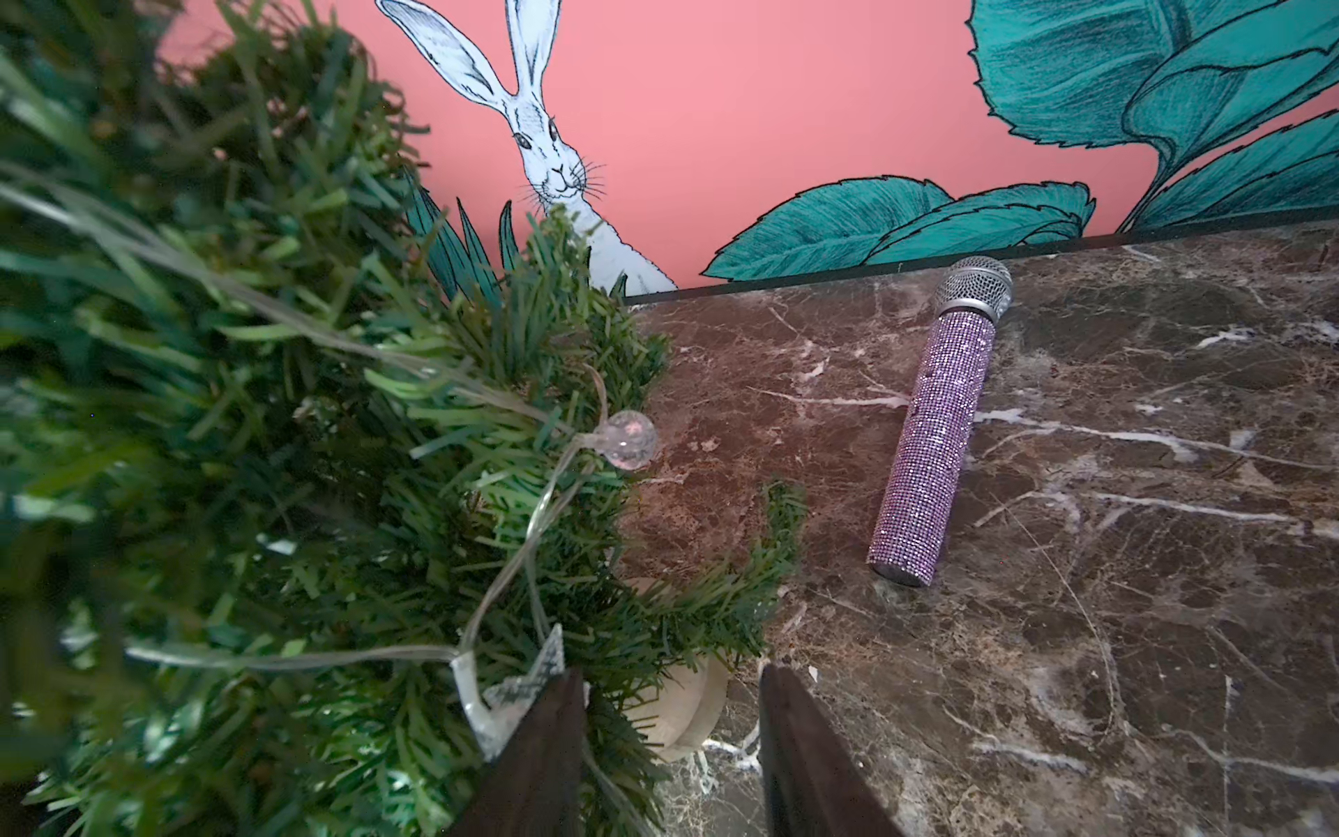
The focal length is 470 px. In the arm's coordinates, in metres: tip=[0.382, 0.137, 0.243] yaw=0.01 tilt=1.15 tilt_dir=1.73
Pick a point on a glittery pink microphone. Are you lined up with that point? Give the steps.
Glittery pink microphone: pixel (973, 294)
Going straight down, the gripper lands at: (791, 779)
Offset right in the picture ≈ 0.177 m
Offset up in the picture ≈ 0.258 m
Picture right, in the arm's axes = (cos(yaw), sin(yaw)) = (cos(0.01), sin(0.01)) = (1.000, 0.010)
Picture up, in the arm's axes = (-sin(yaw), cos(yaw)) = (-0.010, 1.000)
Move = offset right * picture right + offset up * picture up = 0.177 * (1.000, 0.010) + 0.258 * (-0.010, 1.000) = (0.174, 0.260) m
Target = tip + move = (0.382, 0.137) + (0.174, 0.260) = (0.556, 0.397) m
Length of the move = sqrt(0.174^2 + 0.260^2) = 0.313 m
Lined up (within 0.02 m)? 0.313 >= 0.02, so no
